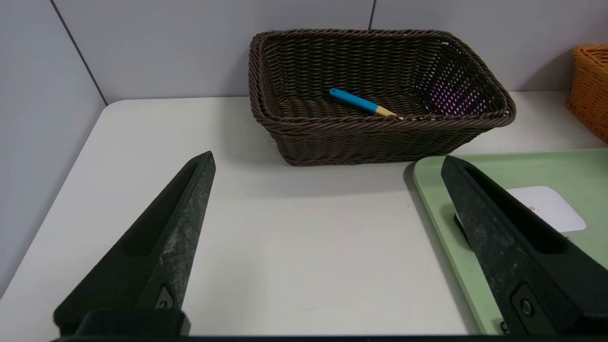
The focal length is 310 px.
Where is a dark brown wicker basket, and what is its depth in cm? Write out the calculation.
Pixel: (380, 137)
Opposite edges: (250, 99), (508, 92)
Size in pixels = sqrt((508 - 250)^2 + (99 - 92)^2) = 258 px
Actual size: about 29.6 cm
Depth = focal length * actual size / size in pixels = 310 * 29.6 / 258 = 35.6 cm
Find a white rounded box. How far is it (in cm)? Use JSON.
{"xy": [551, 206], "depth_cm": 33.0}
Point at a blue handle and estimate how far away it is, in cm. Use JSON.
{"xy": [363, 102], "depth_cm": 44.8}
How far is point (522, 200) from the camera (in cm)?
33.2
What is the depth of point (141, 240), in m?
0.077
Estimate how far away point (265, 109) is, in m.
0.316
